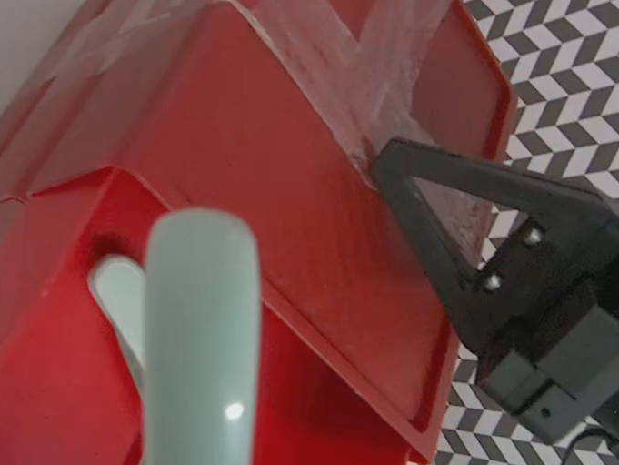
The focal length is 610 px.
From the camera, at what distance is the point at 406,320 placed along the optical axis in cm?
28.6

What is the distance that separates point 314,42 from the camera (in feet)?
0.81

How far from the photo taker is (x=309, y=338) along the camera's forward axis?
0.23 m

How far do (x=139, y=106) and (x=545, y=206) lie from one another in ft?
0.48

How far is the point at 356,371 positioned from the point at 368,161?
0.08 metres

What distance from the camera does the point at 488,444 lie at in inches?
30.10

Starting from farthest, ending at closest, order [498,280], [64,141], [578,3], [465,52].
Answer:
[578,3] > [465,52] > [498,280] > [64,141]

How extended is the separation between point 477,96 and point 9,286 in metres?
0.27

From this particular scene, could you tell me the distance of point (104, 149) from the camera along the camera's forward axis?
17.9 centimetres

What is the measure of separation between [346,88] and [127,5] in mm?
116

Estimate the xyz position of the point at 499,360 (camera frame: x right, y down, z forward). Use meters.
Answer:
(0.060, 0.039, 0.239)

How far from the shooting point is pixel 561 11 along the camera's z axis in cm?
70.2

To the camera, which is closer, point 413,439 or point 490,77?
point 413,439

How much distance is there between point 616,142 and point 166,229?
691mm

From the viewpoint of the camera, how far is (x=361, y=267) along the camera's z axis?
0.867ft

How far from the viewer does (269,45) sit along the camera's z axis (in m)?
0.23

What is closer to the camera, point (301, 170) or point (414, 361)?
point (301, 170)

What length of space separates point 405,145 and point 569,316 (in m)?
0.08

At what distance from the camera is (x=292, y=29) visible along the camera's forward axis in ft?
0.78

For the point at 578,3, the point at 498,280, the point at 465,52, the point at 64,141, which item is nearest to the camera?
the point at 64,141

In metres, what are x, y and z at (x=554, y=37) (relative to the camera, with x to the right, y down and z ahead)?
(0.239, -0.193, 0.708)

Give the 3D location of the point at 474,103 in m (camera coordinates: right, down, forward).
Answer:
(0.080, -0.065, 0.352)

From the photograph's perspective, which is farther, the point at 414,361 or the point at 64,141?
the point at 414,361
